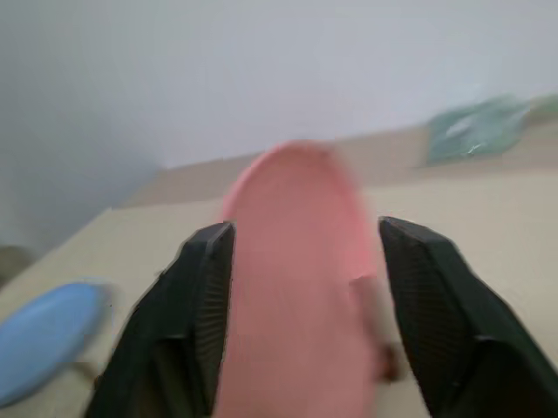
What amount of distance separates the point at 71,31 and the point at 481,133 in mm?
881

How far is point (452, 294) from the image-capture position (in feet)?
0.209

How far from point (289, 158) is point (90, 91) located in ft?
2.807

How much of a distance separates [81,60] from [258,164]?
0.868 meters

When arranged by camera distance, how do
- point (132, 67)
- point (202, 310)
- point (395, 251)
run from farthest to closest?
point (132, 67), point (395, 251), point (202, 310)

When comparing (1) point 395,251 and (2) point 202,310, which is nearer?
(2) point 202,310

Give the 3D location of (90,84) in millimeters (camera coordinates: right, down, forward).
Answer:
(-458, -310, 846)

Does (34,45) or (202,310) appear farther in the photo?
(34,45)

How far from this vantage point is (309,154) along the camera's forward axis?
0.212 meters

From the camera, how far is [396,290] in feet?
0.292

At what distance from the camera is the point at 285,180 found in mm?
194

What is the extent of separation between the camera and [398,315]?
0.086 metres

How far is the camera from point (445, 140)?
0.511 m

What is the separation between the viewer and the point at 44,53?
83.9 centimetres

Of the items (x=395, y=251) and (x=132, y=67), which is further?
(x=132, y=67)

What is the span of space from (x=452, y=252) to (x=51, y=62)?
1042mm

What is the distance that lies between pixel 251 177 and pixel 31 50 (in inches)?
38.63

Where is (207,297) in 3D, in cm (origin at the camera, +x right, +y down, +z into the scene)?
(-1.3, 1.7, 6.8)

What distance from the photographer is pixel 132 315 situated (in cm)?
6.4

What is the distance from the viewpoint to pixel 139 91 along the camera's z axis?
81.9cm

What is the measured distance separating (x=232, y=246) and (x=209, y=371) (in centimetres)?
3.4

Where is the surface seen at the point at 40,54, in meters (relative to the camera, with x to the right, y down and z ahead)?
(-0.580, -0.383, 0.842)

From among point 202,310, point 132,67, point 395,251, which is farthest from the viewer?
point 132,67
